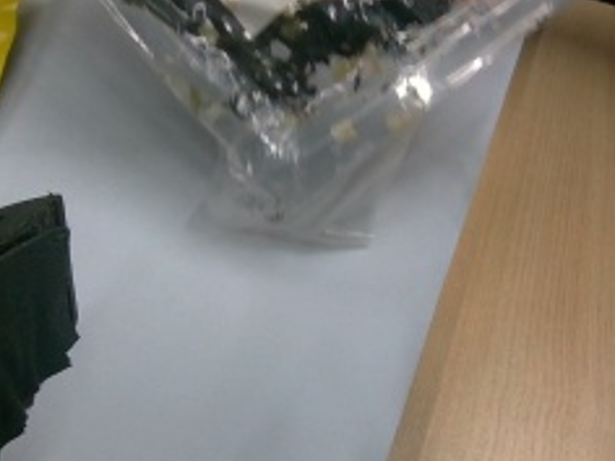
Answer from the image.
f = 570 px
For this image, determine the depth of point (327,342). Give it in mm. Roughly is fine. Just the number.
171
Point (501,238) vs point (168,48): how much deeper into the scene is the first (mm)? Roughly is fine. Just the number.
62
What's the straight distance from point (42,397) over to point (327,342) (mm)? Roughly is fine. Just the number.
79
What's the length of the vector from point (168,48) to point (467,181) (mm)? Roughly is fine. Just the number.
130
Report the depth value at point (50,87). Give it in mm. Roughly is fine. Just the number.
240
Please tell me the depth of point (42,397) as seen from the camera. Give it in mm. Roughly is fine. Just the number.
147
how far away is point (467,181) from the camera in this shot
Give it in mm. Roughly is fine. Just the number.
234
